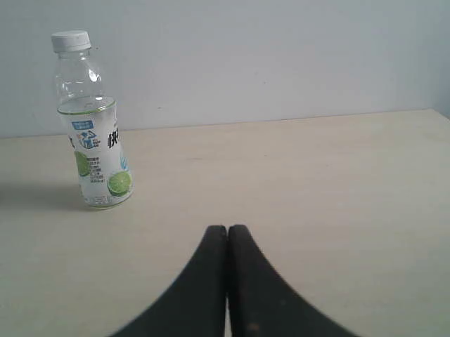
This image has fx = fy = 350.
Which half, top or bottom, does the bottle located at (88, 112) occupy after the frame is given a three-quarter turn anticlockwise?
Answer:
Top
If a printer prints this photo starting from its bottom edge, which of the round white cap located at (71, 40) or the bottle located at (88, 112) gets printed first?
Answer:
The bottle
